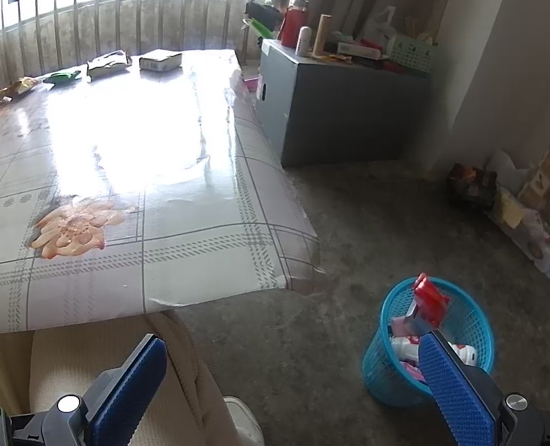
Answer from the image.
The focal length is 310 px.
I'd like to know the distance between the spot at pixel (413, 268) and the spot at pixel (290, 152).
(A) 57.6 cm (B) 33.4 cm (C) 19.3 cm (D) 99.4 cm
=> A
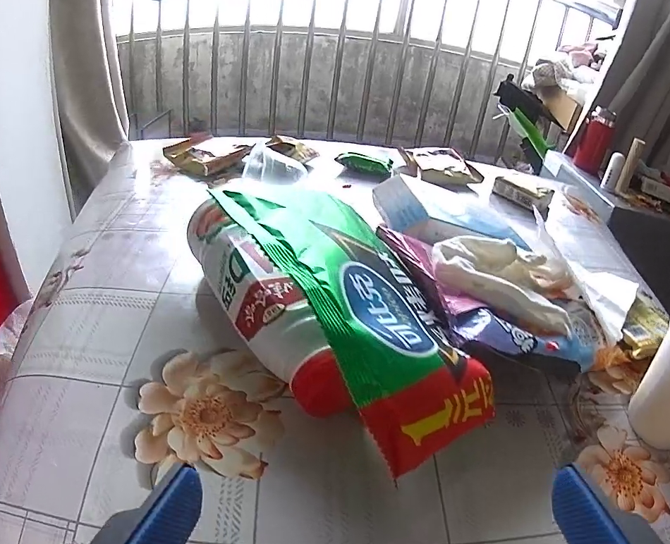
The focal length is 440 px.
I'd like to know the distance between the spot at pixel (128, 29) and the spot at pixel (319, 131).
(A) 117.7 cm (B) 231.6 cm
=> A
